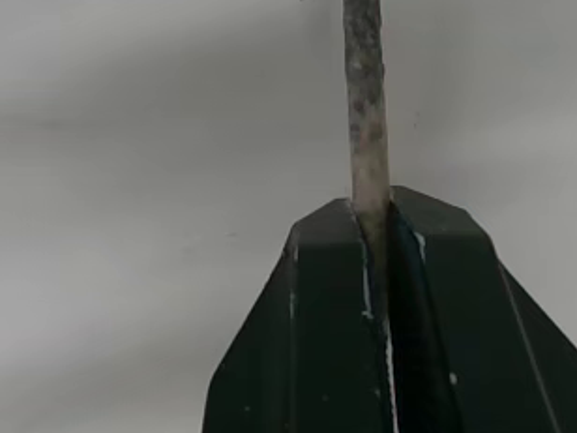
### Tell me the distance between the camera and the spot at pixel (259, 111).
Approx. 0.108 m.

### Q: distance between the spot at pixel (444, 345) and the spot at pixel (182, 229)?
Approx. 0.053 m.

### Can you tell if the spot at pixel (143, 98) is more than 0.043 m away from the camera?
Yes.

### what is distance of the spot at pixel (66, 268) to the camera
Approx. 0.109 m.

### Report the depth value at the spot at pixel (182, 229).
Approx. 0.110 m.

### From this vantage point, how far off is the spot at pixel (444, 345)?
Approx. 0.066 m.

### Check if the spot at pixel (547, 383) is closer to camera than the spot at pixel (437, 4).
Yes.

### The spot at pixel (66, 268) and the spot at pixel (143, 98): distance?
Approx. 0.027 m.

